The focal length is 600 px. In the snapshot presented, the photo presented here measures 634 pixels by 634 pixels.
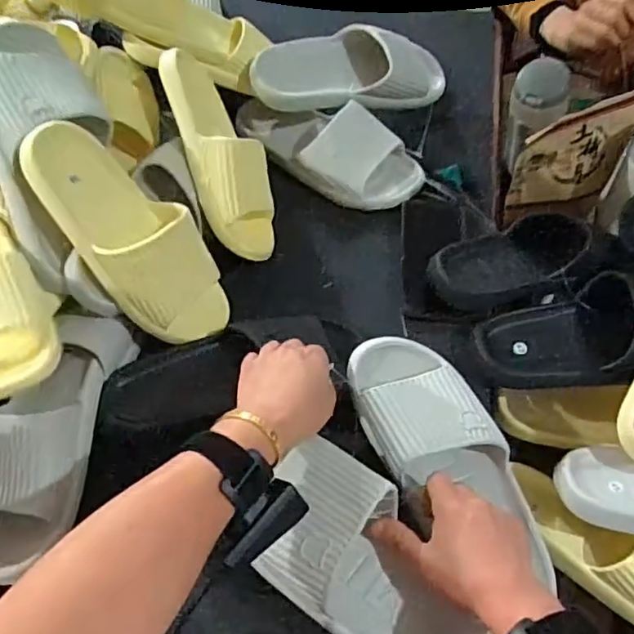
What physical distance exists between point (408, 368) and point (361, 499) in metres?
0.169

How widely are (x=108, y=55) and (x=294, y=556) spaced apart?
23.98 inches

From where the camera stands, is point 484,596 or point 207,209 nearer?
point 484,596

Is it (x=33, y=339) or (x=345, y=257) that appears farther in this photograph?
(x=345, y=257)

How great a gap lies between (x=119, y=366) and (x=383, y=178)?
0.382 m

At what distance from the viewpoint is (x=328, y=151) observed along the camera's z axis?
29.42 inches

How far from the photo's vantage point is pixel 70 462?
527 mm

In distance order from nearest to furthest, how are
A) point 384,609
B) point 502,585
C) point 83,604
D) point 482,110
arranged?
point 83,604
point 502,585
point 384,609
point 482,110

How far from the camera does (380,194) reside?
0.735m

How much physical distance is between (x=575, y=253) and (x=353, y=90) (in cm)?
34.5

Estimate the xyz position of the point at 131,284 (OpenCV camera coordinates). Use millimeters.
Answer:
(-186, -32, 600)

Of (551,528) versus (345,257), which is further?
(345,257)

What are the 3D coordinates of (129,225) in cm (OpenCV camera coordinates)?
(-19.3, -9.5, 61.7)

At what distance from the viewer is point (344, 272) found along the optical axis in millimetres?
704

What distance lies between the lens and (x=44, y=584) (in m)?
0.296

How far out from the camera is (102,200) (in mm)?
602

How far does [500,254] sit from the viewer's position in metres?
0.686

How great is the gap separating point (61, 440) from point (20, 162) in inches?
10.34

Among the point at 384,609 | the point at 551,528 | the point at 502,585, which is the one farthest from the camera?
the point at 551,528

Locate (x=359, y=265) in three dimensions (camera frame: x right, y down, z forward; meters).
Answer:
(0.050, -0.061, 0.704)

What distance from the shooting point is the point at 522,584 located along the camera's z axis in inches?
17.06

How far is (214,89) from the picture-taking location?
72.7 centimetres

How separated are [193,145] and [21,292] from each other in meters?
0.255
